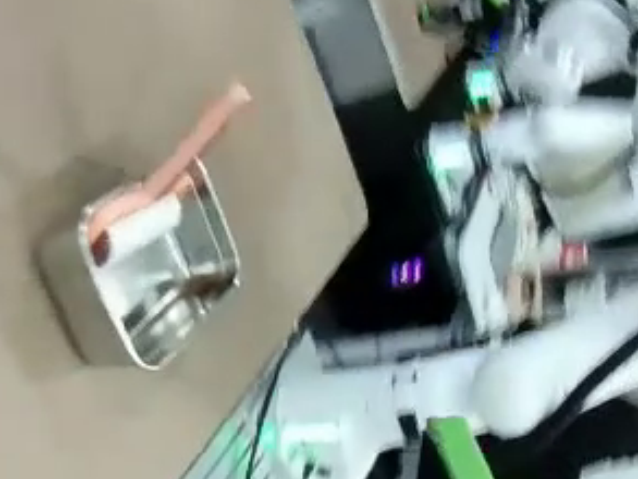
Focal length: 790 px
(1) hey which is further back, the spot at (255, 103) or the spot at (9, 347)
Answer in a sentence.
Solution: The spot at (255, 103) is further away.
(2) hey which is further back, the spot at (90, 20) or the spot at (253, 318)
Answer in a sentence.
Solution: The spot at (253, 318) is further away.
(3) hey which is further back, the spot at (212, 469) or the spot at (290, 388)
Answer in a sentence.
Solution: The spot at (290, 388) is further away.
(4) Calculate the distance from the spot at (9, 347) to the spot at (499, 277). Give it in centimetres. Roughly is fine. Tell me briefly.
Solution: roughly 202 centimeters
